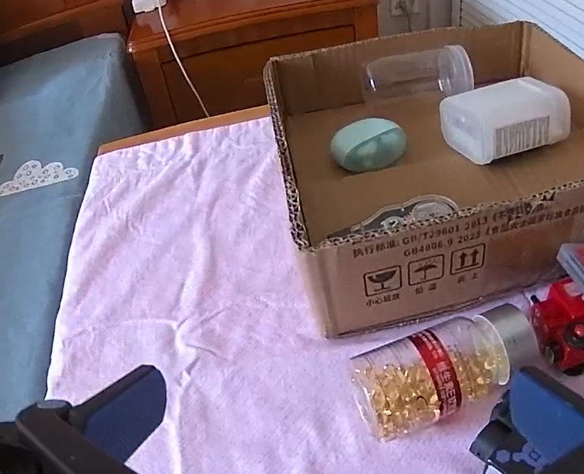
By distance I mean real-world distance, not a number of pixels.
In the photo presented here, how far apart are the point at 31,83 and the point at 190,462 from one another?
87.4cm

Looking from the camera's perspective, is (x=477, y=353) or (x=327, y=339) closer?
(x=477, y=353)

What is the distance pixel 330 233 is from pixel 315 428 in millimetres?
130

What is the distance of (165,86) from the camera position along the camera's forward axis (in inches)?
38.19

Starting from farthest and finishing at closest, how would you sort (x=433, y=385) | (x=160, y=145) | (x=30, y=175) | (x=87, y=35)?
(x=87, y=35), (x=30, y=175), (x=160, y=145), (x=433, y=385)

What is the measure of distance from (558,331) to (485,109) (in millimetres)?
174

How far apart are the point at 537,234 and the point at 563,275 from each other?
0.05 metres

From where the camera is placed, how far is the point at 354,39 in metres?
0.98

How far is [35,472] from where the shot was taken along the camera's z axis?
3.16 inches

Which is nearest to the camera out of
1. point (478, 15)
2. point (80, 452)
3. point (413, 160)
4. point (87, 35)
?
point (80, 452)

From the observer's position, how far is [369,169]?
38.9 centimetres

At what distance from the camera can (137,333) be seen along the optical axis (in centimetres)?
33.4

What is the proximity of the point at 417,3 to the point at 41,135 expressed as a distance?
1069 mm

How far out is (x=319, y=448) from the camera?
260 millimetres

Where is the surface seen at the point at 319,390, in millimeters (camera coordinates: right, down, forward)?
(14, 85, 285)

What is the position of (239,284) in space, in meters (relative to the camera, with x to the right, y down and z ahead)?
(-0.035, 0.032, 0.351)

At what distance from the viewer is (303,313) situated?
325 mm

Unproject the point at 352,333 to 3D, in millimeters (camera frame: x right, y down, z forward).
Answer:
(35, 56, 303)

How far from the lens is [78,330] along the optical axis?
1.121 feet

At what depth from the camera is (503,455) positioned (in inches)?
8.33

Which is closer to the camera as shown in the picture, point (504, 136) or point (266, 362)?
point (266, 362)

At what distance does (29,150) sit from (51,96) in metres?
0.16

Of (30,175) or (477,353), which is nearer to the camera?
(477,353)
